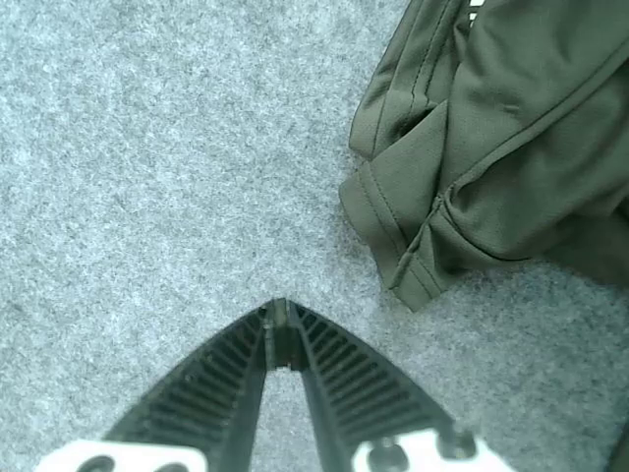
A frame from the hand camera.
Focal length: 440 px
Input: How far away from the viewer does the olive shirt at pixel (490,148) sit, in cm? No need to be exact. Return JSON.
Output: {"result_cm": 18}
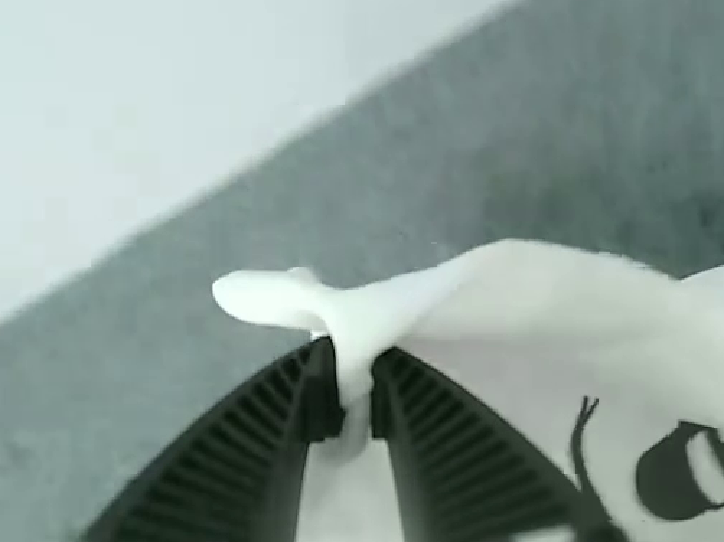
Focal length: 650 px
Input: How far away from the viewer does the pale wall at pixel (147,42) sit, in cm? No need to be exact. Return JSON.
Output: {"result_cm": 35}
